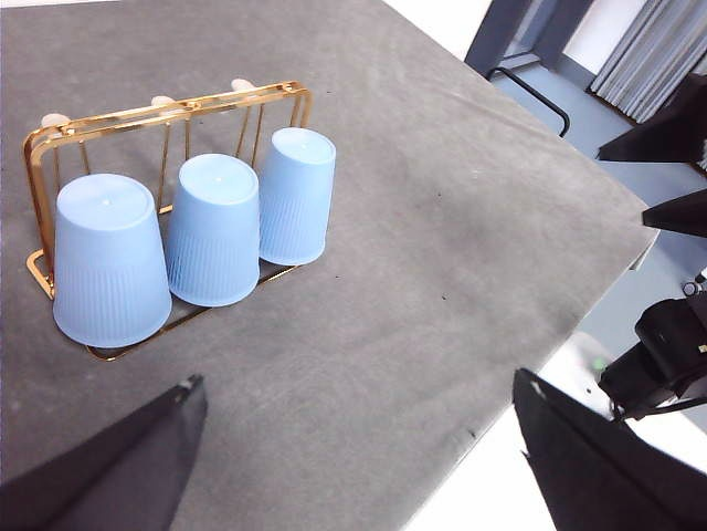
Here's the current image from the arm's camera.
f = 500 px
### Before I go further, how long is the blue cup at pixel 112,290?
Approx. 127 mm

